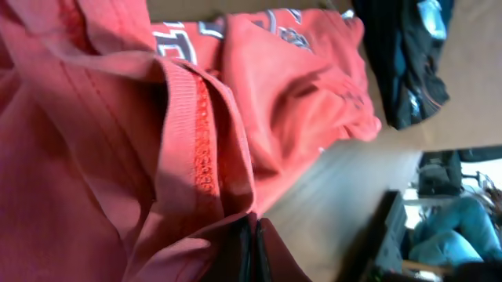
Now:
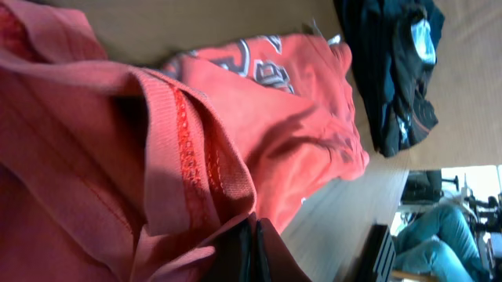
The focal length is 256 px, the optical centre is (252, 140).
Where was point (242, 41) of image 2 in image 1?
[270, 11]
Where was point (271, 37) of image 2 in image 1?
[292, 10]
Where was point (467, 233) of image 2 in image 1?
[487, 225]
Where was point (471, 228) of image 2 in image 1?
[492, 221]
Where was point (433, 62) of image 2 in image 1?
[443, 38]
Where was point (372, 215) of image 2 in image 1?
[384, 181]
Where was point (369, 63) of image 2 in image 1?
[381, 40]
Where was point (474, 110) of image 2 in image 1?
[487, 87]
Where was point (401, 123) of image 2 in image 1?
[412, 96]
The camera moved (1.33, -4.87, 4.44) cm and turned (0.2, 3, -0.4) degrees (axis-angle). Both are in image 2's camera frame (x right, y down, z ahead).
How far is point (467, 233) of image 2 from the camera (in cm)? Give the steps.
Same point in image 1: (487, 225)
Lens distortion: small
Without the rotation = (487, 225) rotated by (-0.2, -3, 0.4) degrees = (463, 224)
Shift in y = 224 − 233 = -9 px, too small to triangulate
Depth by eye ≈ 165.1 cm
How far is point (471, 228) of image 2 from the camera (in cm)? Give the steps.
Same point in image 1: (492, 221)
Lens distortion: small
Without the rotation = (492, 221) rotated by (-0.2, -3, 0.4) degrees = (468, 220)
Shift in y = 220 − 228 = -8 px, too small to triangulate
Depth by eye ≈ 177.3 cm
